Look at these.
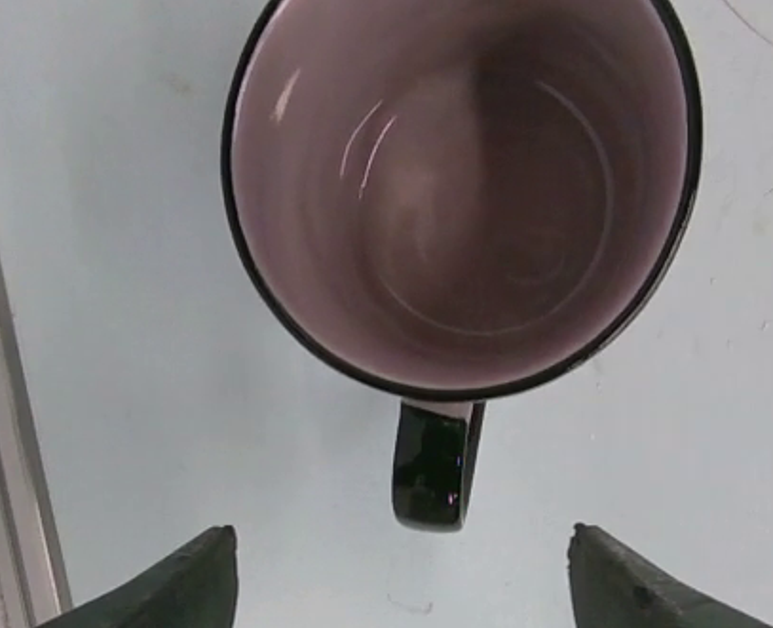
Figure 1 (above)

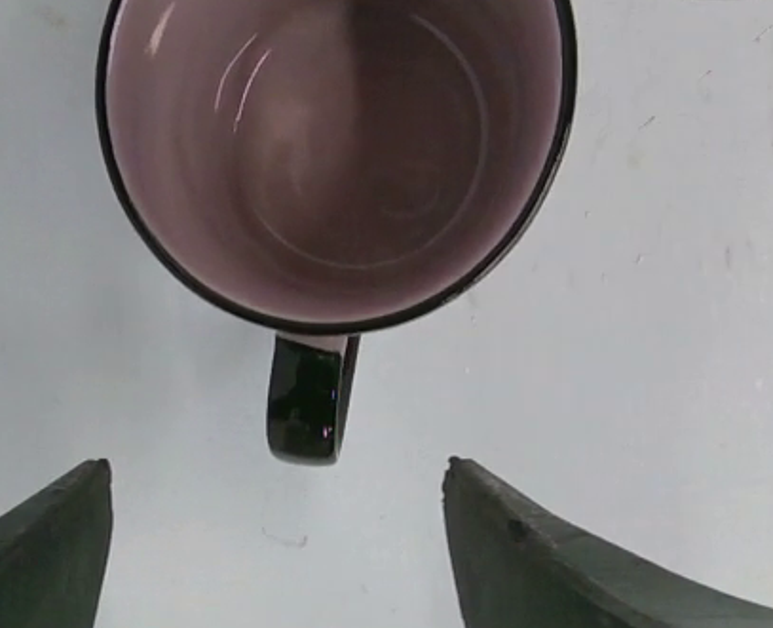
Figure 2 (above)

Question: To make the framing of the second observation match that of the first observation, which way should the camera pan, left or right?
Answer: left

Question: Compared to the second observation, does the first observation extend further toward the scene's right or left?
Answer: left

